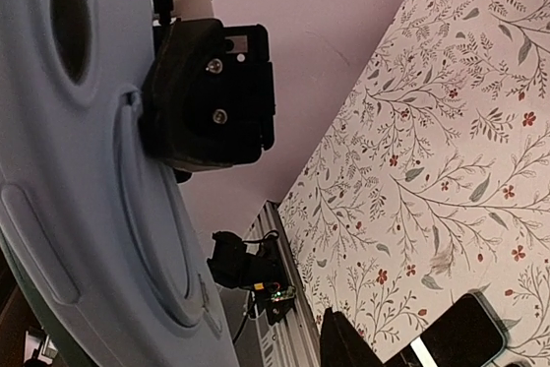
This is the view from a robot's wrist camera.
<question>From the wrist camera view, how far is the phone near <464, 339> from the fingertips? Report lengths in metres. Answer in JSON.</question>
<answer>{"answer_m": 0.257}</answer>
